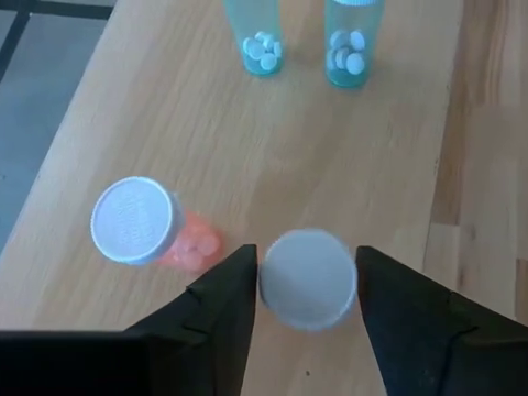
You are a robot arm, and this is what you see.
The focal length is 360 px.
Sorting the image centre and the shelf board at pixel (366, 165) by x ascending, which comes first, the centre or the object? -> The centre
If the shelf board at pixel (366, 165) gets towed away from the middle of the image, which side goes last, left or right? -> Left
